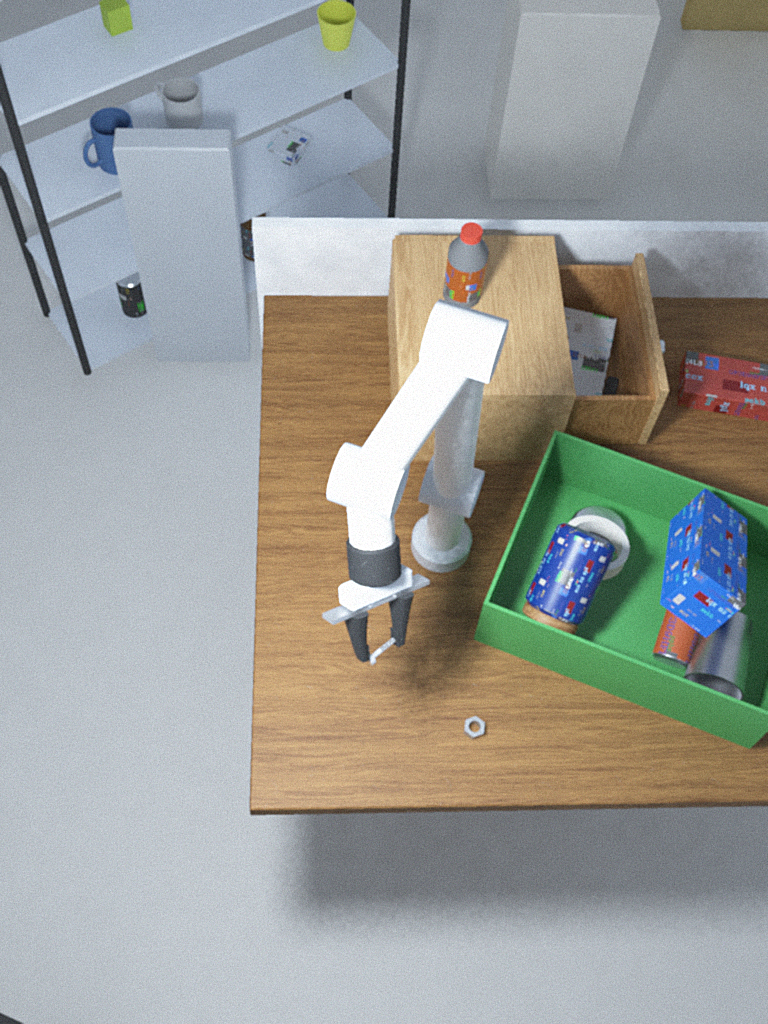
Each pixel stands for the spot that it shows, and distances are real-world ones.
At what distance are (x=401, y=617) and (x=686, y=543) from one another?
432 millimetres

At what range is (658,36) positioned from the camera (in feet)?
11.195

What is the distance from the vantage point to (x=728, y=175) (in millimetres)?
3142

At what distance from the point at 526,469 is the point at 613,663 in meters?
0.375

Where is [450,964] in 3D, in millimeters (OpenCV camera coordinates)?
(122, 830, 2115)

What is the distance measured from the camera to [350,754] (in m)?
1.534

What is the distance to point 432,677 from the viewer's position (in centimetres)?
159.3

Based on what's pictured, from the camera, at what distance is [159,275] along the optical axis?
248.4 cm

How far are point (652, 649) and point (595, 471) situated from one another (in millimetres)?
272

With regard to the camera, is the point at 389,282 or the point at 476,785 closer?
the point at 476,785

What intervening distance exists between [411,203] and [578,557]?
5.789 feet

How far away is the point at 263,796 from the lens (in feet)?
4.926

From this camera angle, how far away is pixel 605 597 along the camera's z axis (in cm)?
166.1

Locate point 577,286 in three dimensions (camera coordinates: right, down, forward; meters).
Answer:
(0.308, -0.359, 1.834)

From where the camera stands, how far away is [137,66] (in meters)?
2.163

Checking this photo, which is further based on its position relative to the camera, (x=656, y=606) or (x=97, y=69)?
(x=97, y=69)

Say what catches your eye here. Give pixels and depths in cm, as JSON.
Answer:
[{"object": "bottle", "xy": [466, 266], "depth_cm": 161.5}, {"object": "box", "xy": [705, 563], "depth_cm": 143.9}]

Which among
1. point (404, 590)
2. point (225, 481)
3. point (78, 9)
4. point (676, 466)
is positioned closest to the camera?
point (404, 590)
